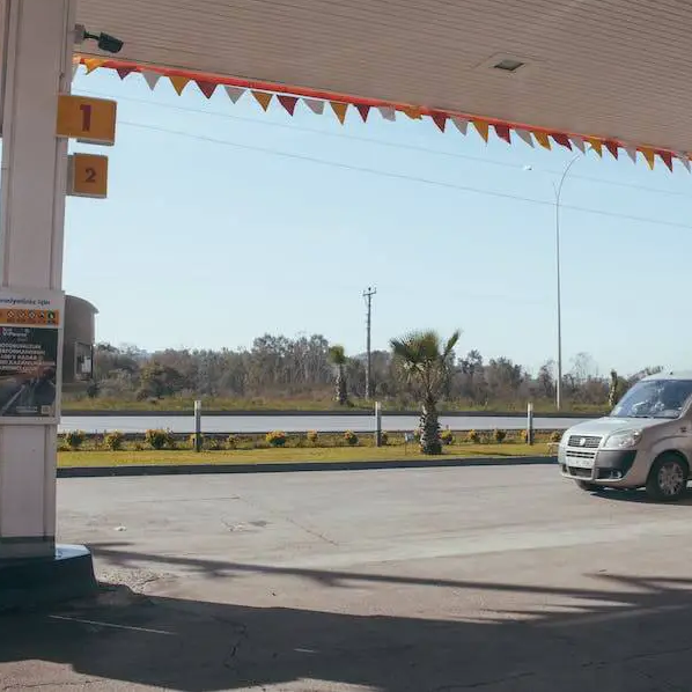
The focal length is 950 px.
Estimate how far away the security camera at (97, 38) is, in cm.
747.7
